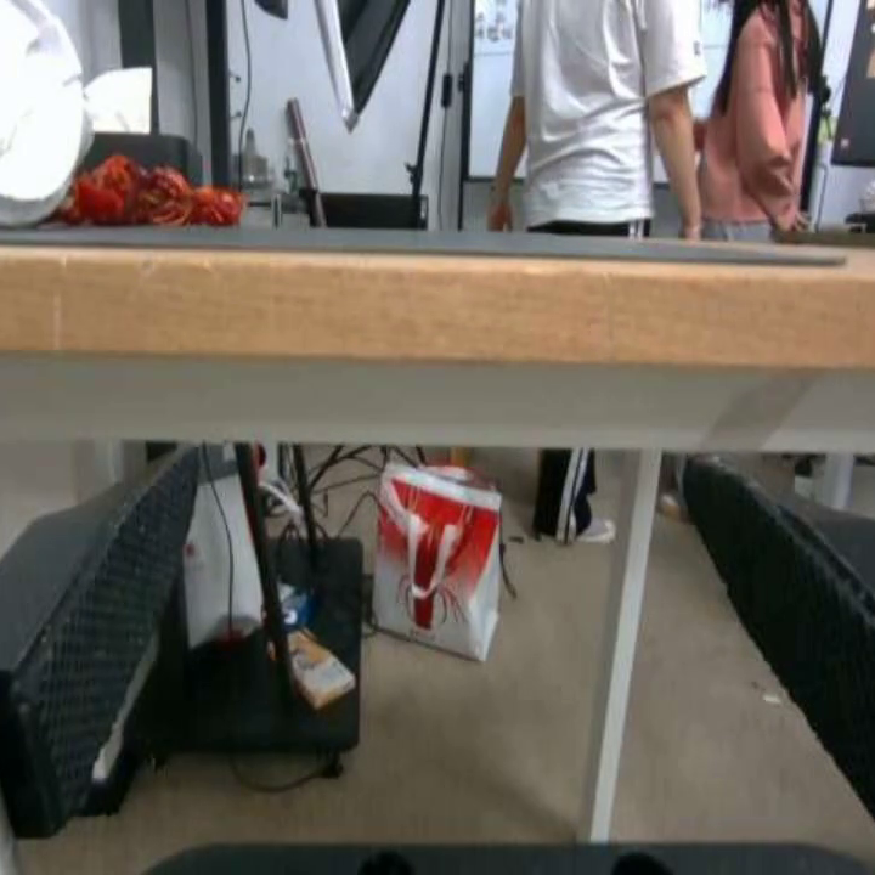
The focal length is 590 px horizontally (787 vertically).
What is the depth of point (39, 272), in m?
0.161
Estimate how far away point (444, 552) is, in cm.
133.7
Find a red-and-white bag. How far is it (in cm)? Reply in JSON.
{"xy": [436, 563], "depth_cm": 134.4}
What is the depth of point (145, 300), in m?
0.162
